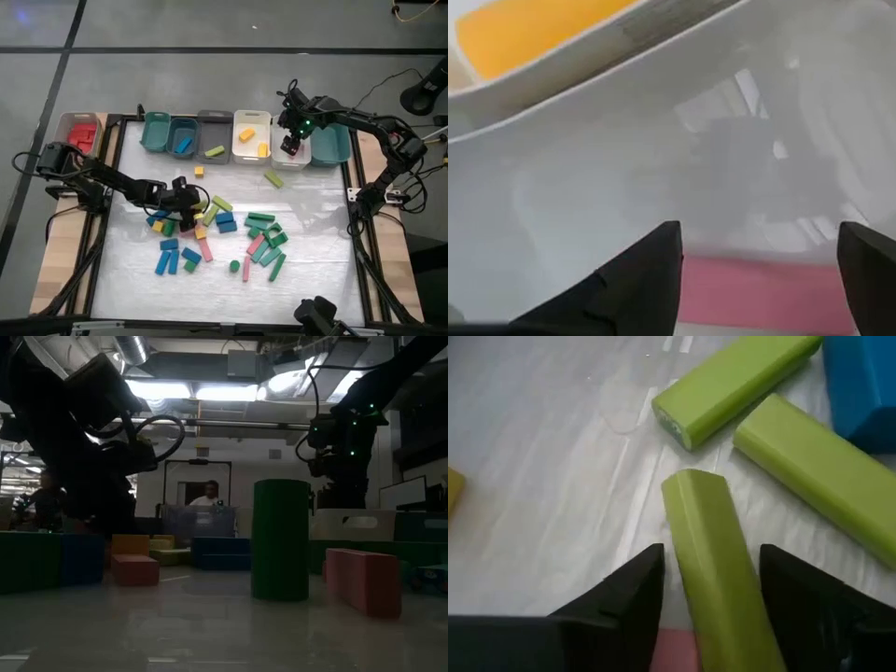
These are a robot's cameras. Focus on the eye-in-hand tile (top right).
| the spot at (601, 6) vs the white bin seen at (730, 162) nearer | spot at (601, 6) |
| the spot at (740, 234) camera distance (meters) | 0.171 |
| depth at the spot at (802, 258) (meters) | 0.169 |
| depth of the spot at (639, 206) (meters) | 0.177 |
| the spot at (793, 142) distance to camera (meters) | 0.165 |
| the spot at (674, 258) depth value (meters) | 0.095 |
